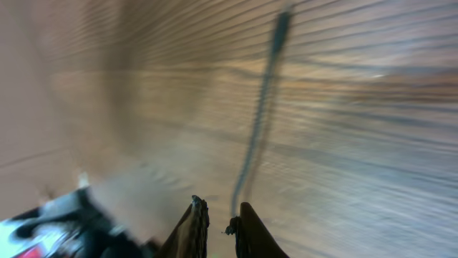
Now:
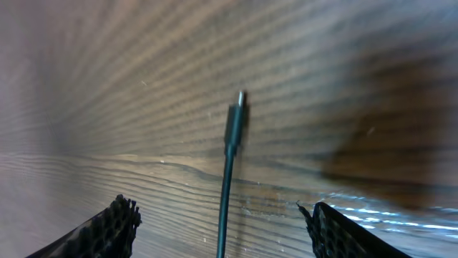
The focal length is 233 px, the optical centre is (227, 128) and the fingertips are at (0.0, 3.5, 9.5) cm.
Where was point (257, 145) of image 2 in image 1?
[295, 46]
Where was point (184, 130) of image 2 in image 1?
[237, 39]
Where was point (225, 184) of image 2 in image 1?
[265, 81]
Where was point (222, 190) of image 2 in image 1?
[262, 85]
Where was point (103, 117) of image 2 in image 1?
[168, 32]
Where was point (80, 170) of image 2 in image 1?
[143, 81]
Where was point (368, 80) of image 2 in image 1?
out of view
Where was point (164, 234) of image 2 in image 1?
[211, 126]
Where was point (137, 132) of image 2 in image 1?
[197, 43]
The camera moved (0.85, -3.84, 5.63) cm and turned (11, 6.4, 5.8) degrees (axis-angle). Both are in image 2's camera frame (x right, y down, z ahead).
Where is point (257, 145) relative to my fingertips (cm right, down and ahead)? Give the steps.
Match in image 1: (295, 46)
Lens distortion: small
Without the rotation = (295, 46) rotated by (-11, -6.4, -5.8) degrees = (259, 90)
Parallax in y = 90 − 145 = -55 px
Pixels from centre = 90 − 128 = -38 px
Depth = (focal length × move down − pixels from centre × move ahead) ÷ parallax = (233 × (-3.84) − (-38) × 5.63) ÷ (-55) = (-894.72 − (-213.94)) ÷ (-55) = -680.78 ÷ (-55) = 12.4 cm
Right of the camera = (x − centre x) × depth ÷ focal length = (257 − 227) × 12.4 ÷ 233 = 1.6 cm
Down from the camera = (y − centre y) × depth ÷ focal length = (145 − 128) × 12.4 ÷ 233 = 0.9 cm
From the fingertips = (right, down, depth) − fingertips = (1.6, 0.9, 12.4) − (0.0, 3.5, 9.5) = (1.6, -2.6, 2.9) cm
Between the fingers? no
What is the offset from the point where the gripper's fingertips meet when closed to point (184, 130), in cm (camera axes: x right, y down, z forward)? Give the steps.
Match in image 1: (237, 39)
Lens distortion: small
Without the rotation = (237, 39) rotated by (-11, -6.4, -5.8) degrees = (205, 88)
Parallax in y = 88 − 130 = -42 px
Pixels from centre = 88 − 128 = -40 px
Depth = (focal length × move down − pixels from centre × move ahead) ÷ parallax = (233 × (-3.84) − (-40) × 5.63) ÷ (-42) = (-894.72 − (-225.2)) ÷ (-42) = -669.52 ÷ (-42) = 15.9 cm
Right of the camera = (x − centre x) × depth ÷ focal length = (184 − 227) × 15.9 ÷ 233 = -2.9 cm
Down from the camera = (y − centre y) × depth ÷ focal length = (130 − 128) × 15.9 ÷ 233 = 0.1 cm
From the fingertips = (right, down, depth) − fingertips = (-2.9, 0.1, 15.9) − (0.0, 3.5, 9.5) = (-2.9, -3.4, 6.4) cm
Between the fingers? no
